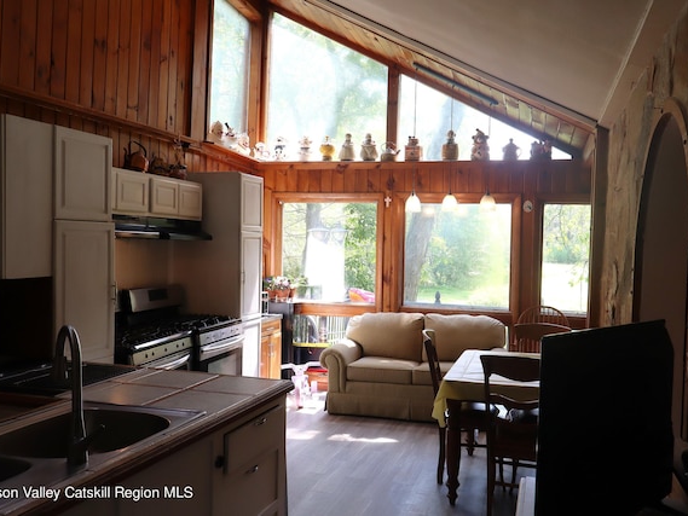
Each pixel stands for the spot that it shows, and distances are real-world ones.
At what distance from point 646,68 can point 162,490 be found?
260 centimetres

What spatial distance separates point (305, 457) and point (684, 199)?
10.1ft

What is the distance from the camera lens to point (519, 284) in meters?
5.97

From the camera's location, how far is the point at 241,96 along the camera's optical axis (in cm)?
636

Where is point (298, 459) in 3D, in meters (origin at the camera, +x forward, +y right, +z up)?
(4.26, -0.33, -1.46)

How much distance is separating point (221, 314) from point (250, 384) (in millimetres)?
2754

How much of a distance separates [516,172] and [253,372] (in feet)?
10.8

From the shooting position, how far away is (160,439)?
183cm

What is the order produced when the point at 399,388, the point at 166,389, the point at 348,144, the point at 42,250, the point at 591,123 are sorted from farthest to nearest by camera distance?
the point at 348,144 > the point at 399,388 > the point at 591,123 > the point at 42,250 > the point at 166,389

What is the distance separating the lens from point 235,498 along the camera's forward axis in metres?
2.22

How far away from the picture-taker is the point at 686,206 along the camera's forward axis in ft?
7.94

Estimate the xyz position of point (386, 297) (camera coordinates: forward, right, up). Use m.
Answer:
(6.34, 0.46, -0.43)

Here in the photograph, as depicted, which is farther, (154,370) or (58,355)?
(154,370)

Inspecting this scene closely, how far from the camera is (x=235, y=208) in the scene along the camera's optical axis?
5.19m

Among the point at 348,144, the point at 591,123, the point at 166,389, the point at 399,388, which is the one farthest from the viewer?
the point at 348,144

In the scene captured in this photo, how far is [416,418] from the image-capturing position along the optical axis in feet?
17.2

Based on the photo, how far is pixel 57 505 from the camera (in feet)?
4.69

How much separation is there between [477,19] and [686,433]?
2224mm

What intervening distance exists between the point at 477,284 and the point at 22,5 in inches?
180

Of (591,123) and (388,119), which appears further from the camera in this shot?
(388,119)

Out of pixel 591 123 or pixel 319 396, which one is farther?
pixel 319 396

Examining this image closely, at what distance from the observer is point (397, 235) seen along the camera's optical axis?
20.8ft

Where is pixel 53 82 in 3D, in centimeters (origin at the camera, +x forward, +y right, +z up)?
(386, -189, 114)
